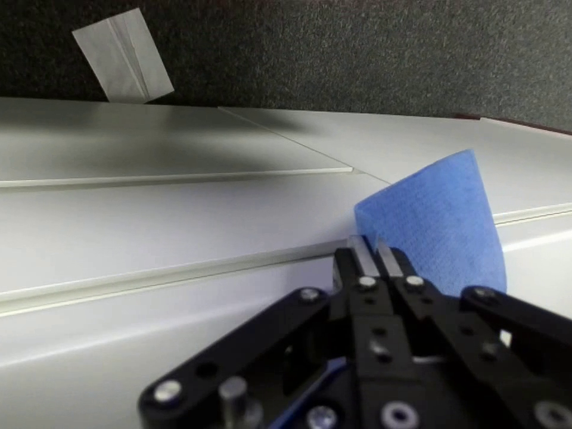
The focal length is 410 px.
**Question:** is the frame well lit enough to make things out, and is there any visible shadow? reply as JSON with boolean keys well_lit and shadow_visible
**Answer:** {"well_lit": true, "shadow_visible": true}

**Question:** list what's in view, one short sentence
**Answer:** A black gripper, a blue cloth-like piece, white panels, a small creased white piece and a dark speckled surface.

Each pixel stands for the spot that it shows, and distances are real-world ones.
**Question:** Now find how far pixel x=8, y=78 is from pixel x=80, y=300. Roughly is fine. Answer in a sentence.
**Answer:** The vector from pixel x=80, y=300 to pixel x=8, y=78 has a length of 854 mm.

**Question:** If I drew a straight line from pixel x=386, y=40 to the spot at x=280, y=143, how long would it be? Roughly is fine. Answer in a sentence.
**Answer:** The vector from pixel x=386, y=40 to the spot at x=280, y=143 has a length of 867 mm.

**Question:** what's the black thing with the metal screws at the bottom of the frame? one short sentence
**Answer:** It's the robot's gripper.

